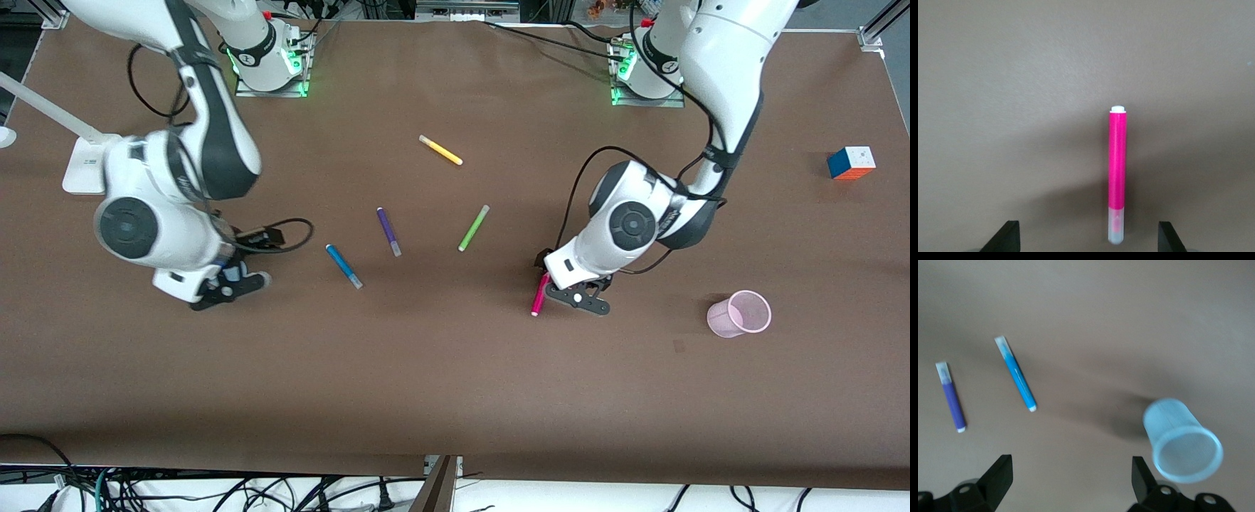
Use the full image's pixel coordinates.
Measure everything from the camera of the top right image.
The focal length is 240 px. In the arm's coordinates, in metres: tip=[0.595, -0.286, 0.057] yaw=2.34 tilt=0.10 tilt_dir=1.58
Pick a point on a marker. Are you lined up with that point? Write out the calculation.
Marker: at (1117, 165)
Going straight down, the gripper lands at: (1088, 191)
Gap right in the picture ≈ 0.027 m
Gap up in the picture ≈ 0.028 m
Picture right, in the arm's axes = (cos(yaw), sin(yaw)) = (cos(2.34), sin(2.34)) = (-0.696, 0.718)
Picture up, in the arm's axes = (-sin(yaw), cos(yaw)) = (-0.718, -0.696)
Move = gap right × picture right + gap up × picture up = 0.027 × (-0.696, 0.718) + 0.028 × (-0.718, -0.696) = (-0.039, 0.000) m
New position = tip + move = (0.595, -0.286) + (-0.039, 0.000) = (0.556, -0.286) m
Length of the move = √((-0.039)² + 0.000²) = 0.039 m
Lined up (within 0.02 m)? 0.039 ≥ 0.02, so no
